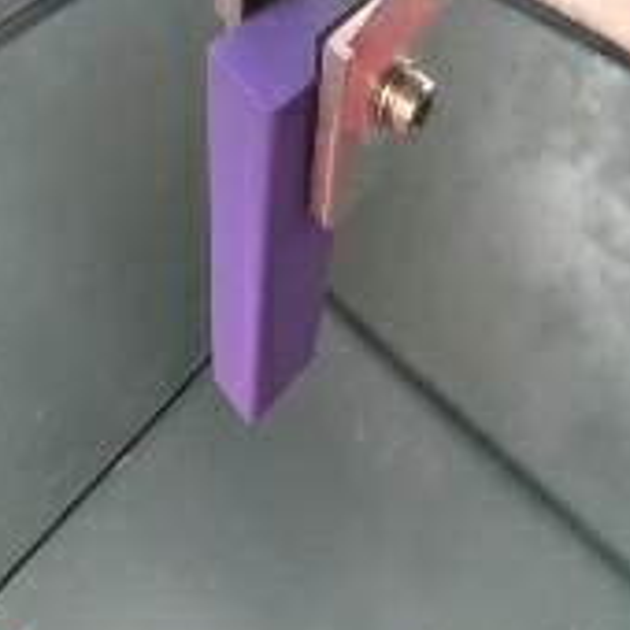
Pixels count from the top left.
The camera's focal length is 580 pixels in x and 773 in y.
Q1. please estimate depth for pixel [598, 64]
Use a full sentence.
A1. Relative to the camera, pixel [598, 64] sits at a depth of 38.3 cm.

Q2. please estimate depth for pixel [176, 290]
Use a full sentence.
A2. Relative to the camera, pixel [176, 290] sits at a depth of 41.6 cm.

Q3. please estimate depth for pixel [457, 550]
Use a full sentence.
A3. Relative to the camera, pixel [457, 550] sits at a depth of 38.8 cm.

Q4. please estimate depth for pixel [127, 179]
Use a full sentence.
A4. Relative to the camera, pixel [127, 179] sits at a depth of 38.9 cm.

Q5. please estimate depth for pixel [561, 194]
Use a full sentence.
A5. Relative to the camera, pixel [561, 194] sits at a depth of 39.1 cm.

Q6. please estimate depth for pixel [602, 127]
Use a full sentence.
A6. Relative to the camera, pixel [602, 127] sits at a depth of 38.1 cm.

